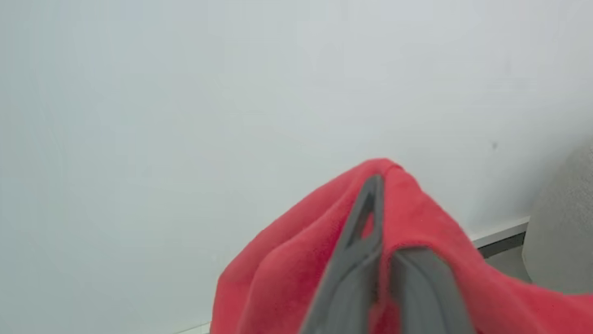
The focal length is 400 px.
Which object lies further away from the lens, the surface at (98, 120) or the surface at (489, 87)?
=> surface at (489, 87)
Using depth, how far is the surface at (365, 28) from the surface at (426, 160) in cm? Number only.
=> 23.7
farther from camera: the surface at (426, 160) or the surface at (50, 223)?
=> surface at (426, 160)
